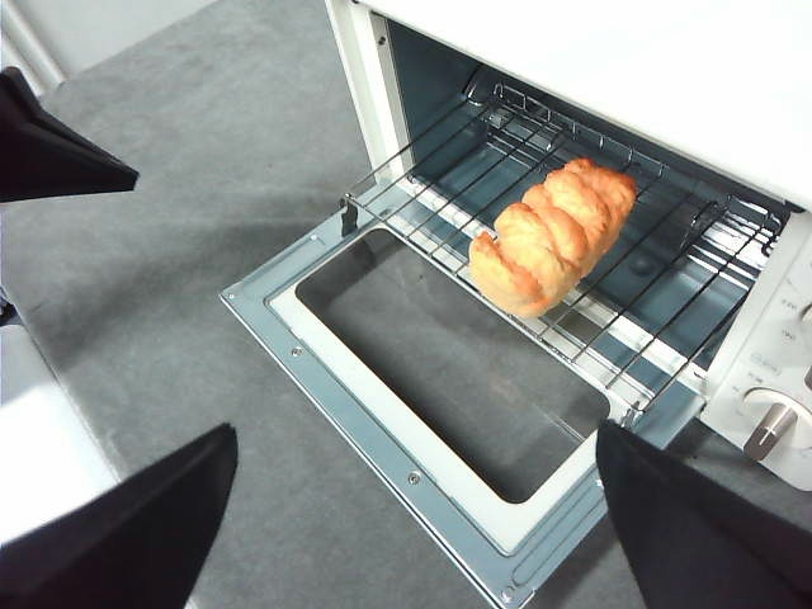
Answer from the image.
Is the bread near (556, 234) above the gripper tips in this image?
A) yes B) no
A)
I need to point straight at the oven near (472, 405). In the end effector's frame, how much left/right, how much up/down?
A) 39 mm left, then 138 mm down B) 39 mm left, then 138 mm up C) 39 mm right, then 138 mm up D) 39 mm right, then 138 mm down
D)
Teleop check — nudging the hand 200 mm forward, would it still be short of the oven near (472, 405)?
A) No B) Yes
B)
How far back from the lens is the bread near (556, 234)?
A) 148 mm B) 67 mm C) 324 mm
C)
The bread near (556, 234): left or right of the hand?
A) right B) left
A)
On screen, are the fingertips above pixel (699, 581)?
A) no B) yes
B)
